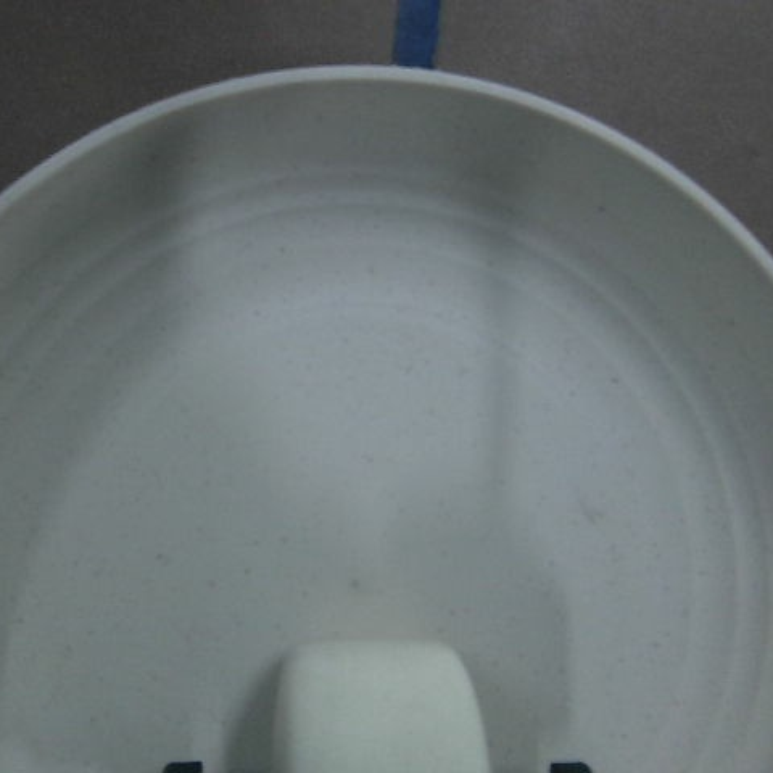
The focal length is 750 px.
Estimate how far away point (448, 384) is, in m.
0.165
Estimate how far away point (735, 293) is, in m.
0.156
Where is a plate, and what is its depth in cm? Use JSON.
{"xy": [338, 401], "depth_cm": 16.4}
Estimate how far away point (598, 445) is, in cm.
16.7
